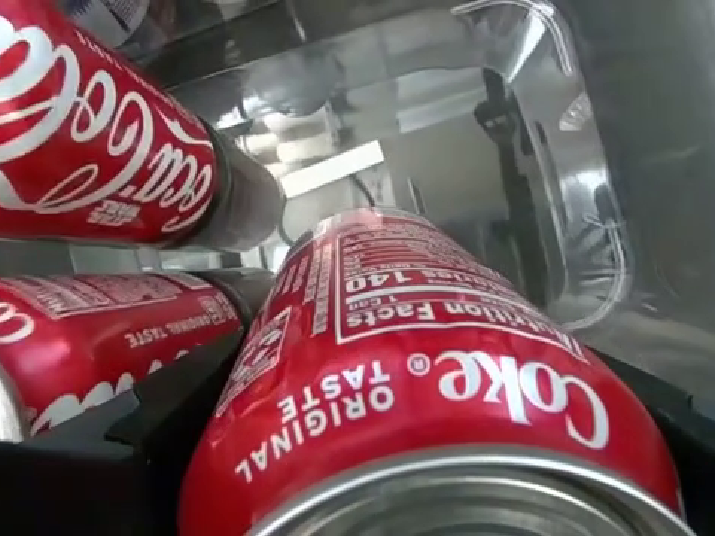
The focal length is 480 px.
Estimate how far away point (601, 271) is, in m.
0.20
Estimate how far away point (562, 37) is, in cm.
20.0
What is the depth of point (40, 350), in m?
0.10
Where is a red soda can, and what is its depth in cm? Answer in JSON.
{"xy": [35, 146], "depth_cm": 9.8}
